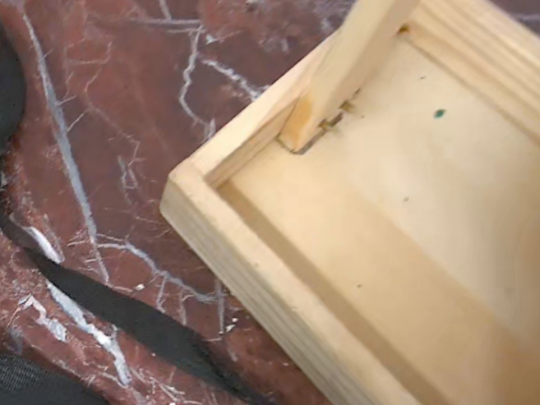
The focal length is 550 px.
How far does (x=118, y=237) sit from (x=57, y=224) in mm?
41

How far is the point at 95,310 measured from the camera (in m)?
0.33

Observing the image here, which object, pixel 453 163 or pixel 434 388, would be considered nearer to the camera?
pixel 434 388

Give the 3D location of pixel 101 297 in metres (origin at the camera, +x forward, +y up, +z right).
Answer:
(0.330, -0.056, -0.103)

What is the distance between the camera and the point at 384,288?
0.38 m

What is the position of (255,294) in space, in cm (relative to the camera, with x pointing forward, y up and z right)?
(33.2, -5.0, -1.1)

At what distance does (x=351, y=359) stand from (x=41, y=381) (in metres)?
0.17

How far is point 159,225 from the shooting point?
36.0 centimetres

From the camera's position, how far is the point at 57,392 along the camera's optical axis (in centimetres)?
29.3

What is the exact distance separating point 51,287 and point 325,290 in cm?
17.0

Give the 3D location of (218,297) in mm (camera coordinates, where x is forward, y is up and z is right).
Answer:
(354, -56, -34)

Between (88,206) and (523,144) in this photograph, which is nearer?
(88,206)

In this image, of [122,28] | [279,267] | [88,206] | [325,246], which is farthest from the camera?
[122,28]

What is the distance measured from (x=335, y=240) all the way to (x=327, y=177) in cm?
4.1

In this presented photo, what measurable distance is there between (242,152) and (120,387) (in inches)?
6.00

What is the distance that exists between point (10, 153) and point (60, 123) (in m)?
0.04

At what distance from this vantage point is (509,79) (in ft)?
1.42

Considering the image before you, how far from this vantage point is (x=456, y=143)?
435mm

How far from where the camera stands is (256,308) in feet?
1.12

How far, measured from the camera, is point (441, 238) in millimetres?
405

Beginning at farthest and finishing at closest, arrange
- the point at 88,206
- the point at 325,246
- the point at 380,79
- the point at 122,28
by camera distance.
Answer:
the point at 380,79
the point at 122,28
the point at 325,246
the point at 88,206

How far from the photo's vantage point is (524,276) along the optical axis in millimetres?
409

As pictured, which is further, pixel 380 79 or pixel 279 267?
pixel 380 79
